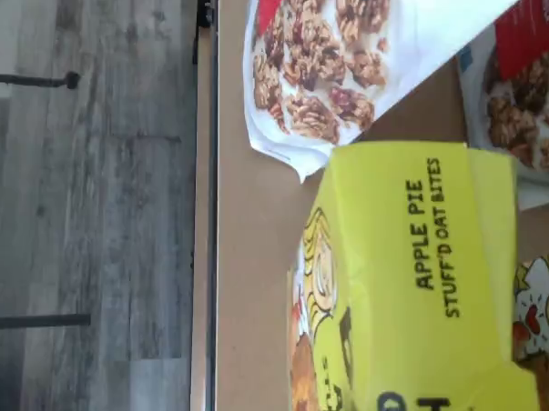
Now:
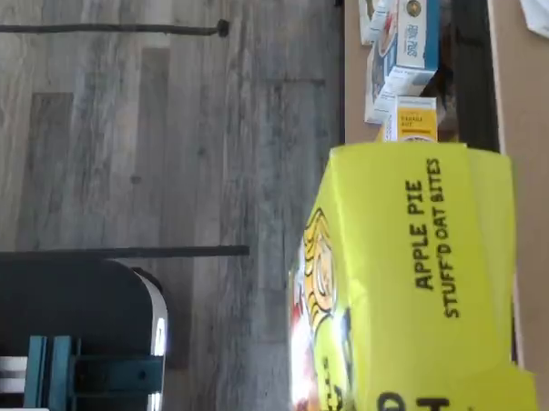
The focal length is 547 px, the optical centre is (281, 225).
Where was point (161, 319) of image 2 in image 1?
out of view
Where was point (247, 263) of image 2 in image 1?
[87, 333]
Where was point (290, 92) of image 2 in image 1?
[143, 148]
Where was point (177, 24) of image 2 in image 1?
[21, 74]
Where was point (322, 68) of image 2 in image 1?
[177, 125]
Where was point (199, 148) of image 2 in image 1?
[39, 207]
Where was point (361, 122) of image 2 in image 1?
hidden
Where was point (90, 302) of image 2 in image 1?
out of view
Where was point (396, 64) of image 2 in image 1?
hidden
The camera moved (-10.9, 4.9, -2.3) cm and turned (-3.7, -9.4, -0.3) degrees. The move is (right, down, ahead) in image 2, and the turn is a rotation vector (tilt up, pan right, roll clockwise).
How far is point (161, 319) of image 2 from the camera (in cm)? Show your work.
In image 1: out of view, so can't triangulate
Depth ≈ 69.6 cm
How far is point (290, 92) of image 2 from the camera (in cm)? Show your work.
In image 1: (143, 148)
Lens distortion: small
Corrected for the turn = (143, 148) rotated by (3.7, 9.4, 0.3) degrees = (235, 114)
Parallax in x = 235 − 290 = -55 px
Pixels from centre = 235 − 281 = -46 px
Depth = (focal length × move right − pixels from centre × move ahead) ÷ parallax = (547 × (-10.9) − (-46) × (-2.3)) ÷ (-55) = (-5962.3 − 105.8) ÷ (-55) = -6068.1 ÷ (-55) = 110.3 cm
